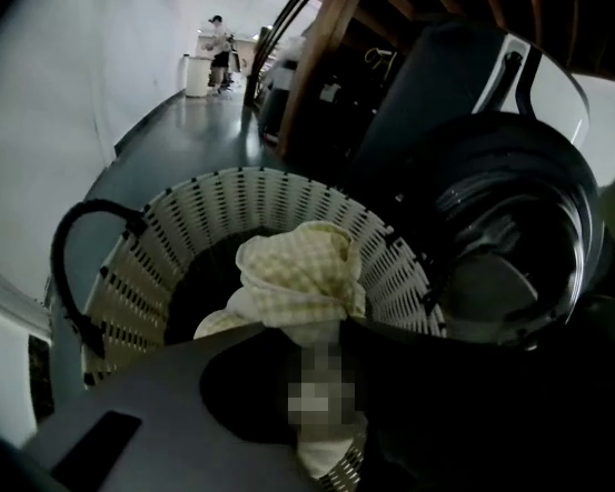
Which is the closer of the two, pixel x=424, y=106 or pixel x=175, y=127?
Pixel x=424, y=106.
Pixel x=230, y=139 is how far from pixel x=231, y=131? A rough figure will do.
Approx. 207 millimeters.
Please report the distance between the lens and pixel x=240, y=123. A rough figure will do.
Approx. 1433 millimeters.
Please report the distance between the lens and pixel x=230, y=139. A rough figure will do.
Approx. 1145 millimeters.
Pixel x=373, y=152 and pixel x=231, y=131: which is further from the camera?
Pixel x=231, y=131.
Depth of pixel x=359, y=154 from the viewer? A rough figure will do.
Approx. 596 millimeters.
